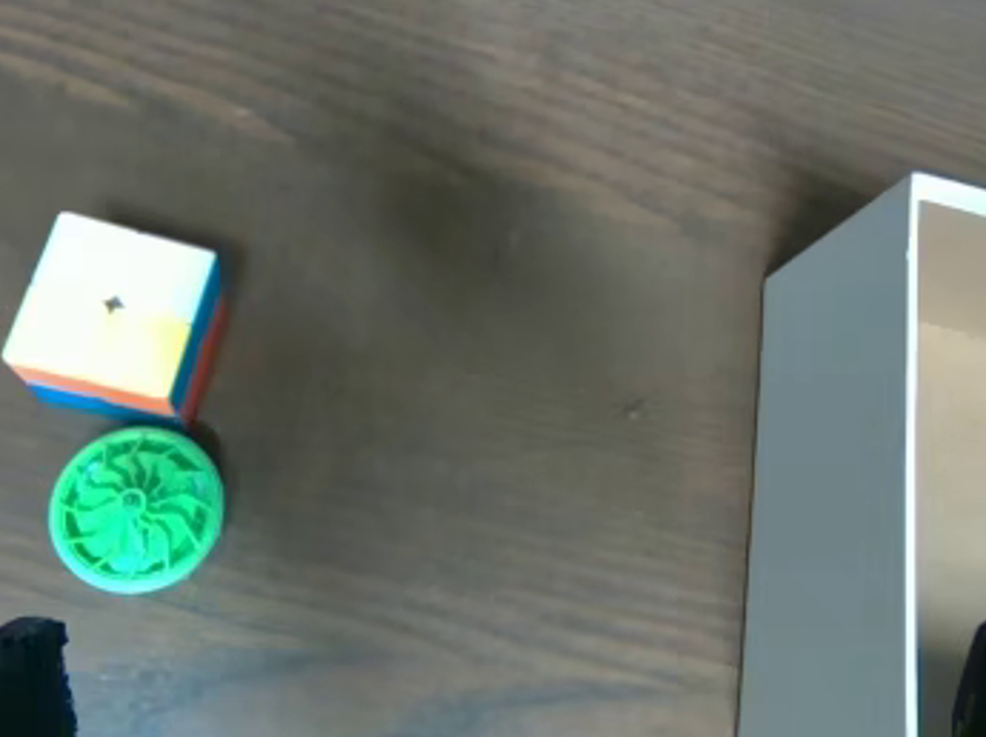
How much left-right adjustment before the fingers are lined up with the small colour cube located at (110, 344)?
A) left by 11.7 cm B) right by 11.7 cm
A) left by 11.7 cm

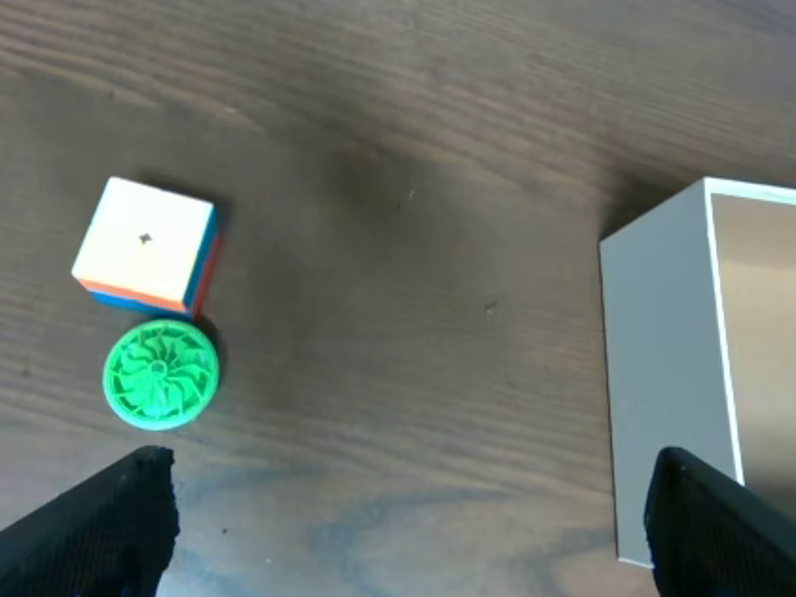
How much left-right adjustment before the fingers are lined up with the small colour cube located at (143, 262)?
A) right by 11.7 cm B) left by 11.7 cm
B) left by 11.7 cm

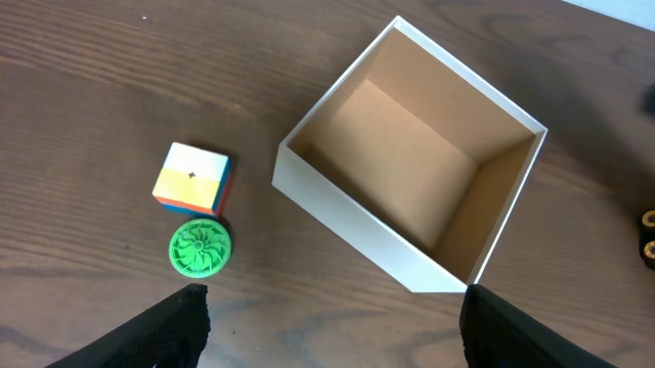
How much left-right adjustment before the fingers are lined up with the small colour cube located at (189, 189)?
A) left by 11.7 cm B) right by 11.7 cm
A) left by 11.7 cm

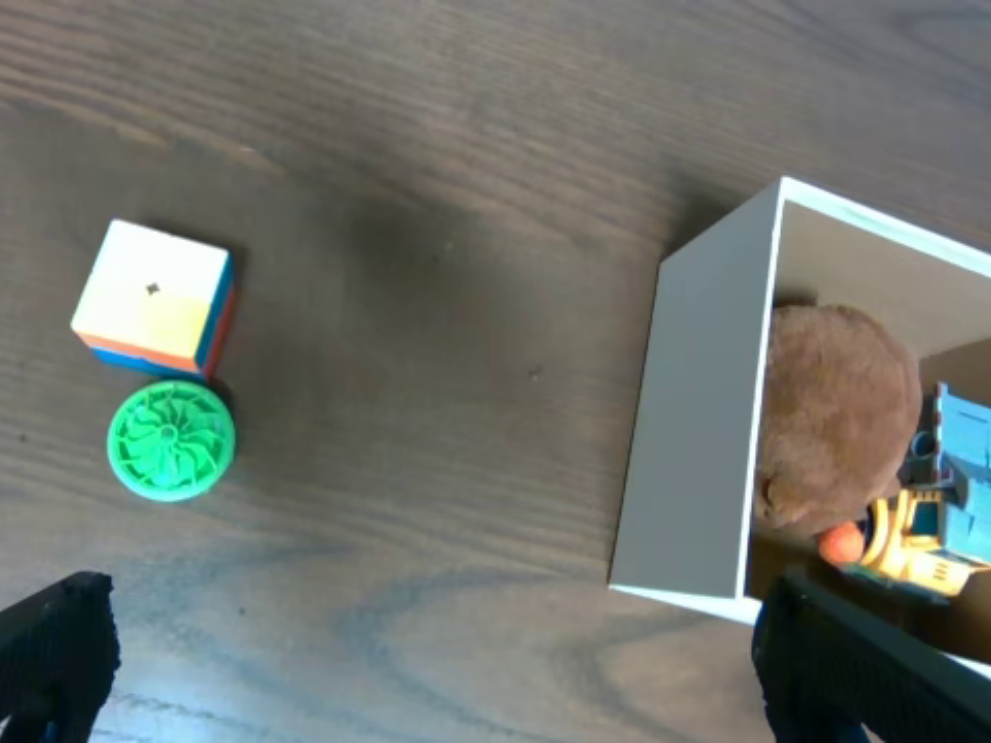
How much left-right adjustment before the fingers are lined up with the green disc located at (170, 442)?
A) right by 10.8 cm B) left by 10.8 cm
B) left by 10.8 cm

